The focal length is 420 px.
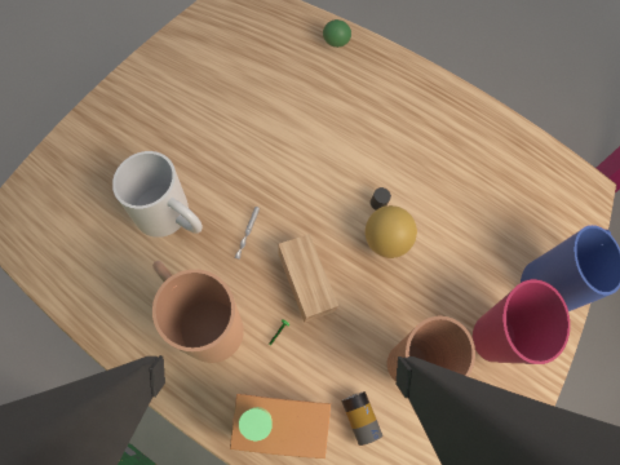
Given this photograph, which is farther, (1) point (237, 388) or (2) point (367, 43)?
(2) point (367, 43)

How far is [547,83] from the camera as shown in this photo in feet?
6.353

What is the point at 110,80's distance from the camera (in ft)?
1.765

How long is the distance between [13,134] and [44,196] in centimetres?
153.3

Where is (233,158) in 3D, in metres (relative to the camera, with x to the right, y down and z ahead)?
(-0.093, -0.091, 0.502)

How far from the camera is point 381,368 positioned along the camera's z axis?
16.60 inches

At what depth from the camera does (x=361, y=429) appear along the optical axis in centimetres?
37.4

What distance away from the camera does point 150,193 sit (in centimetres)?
47.0

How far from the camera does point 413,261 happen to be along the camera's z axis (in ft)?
1.544

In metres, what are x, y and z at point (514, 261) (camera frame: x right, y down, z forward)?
(0.256, 0.036, 0.482)

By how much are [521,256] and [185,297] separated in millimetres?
399

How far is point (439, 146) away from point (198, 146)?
0.314 metres

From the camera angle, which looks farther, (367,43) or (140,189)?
(367,43)

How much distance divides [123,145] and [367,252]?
13.15 inches

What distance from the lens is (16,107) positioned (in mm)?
1604

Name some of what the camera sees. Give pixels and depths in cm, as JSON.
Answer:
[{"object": "cup", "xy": [437, 345], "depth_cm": 39.6}, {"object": "block", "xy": [306, 278], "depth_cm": 42.2}, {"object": "cylinder", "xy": [256, 424], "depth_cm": 27.8}, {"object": "bolt", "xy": [279, 331], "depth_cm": 42.1}, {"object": "mug", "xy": [196, 314], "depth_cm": 42.2}, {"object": "box", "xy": [289, 426], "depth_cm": 32.8}]

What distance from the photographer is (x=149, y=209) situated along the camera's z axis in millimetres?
391
